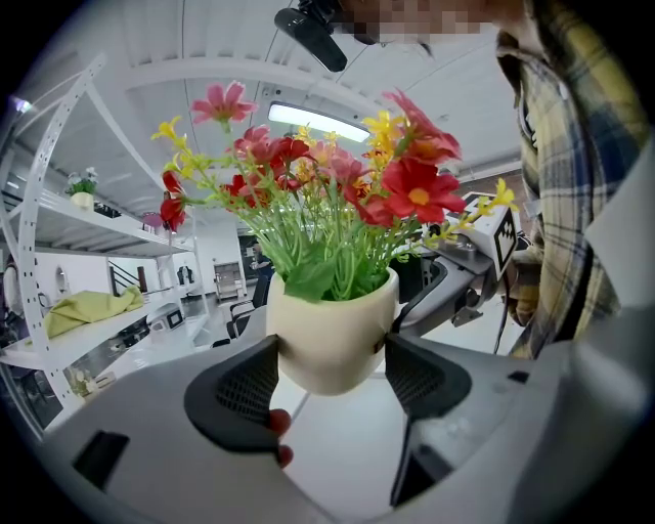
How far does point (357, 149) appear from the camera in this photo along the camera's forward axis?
2.38 metres

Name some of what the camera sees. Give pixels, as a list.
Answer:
- cream pot (333, 333)

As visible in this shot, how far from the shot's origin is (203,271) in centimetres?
415.5

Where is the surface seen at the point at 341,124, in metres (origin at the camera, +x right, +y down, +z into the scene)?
(0.116, -1.540, 1.389)

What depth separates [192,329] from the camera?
1182mm

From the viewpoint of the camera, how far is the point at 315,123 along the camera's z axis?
1330 mm

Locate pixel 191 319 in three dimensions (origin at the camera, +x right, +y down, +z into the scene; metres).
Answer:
(-1.677, 0.697, 1.436)

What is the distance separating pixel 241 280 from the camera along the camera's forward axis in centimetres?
485.6

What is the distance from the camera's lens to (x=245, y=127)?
149.2 cm

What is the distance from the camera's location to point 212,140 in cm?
150.6

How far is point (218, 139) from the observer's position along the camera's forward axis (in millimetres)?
1535
